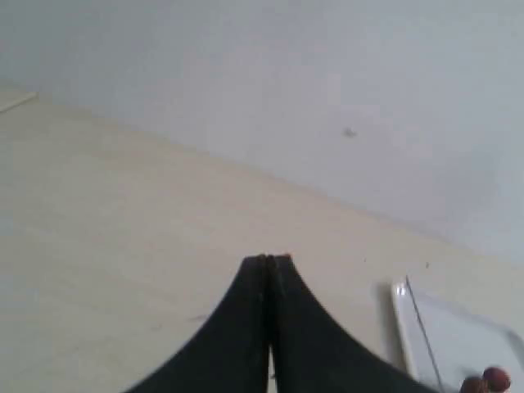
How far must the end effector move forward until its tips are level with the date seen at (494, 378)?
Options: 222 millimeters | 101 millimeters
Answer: 222 millimeters
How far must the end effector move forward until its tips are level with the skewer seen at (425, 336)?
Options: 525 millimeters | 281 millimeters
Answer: 281 millimeters
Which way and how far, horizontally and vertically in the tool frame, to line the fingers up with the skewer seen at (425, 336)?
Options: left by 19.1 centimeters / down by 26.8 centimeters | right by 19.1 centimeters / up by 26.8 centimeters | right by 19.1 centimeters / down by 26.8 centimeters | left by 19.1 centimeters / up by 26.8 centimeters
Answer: right by 19.1 centimeters / down by 26.8 centimeters
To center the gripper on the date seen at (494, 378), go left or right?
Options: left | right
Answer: right
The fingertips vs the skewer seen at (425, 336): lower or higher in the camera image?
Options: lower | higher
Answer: higher
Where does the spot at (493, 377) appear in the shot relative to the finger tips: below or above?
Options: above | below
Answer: below
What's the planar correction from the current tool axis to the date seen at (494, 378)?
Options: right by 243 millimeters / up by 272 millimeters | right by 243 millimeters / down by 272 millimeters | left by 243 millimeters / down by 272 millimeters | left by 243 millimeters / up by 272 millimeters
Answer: right by 243 millimeters / down by 272 millimeters
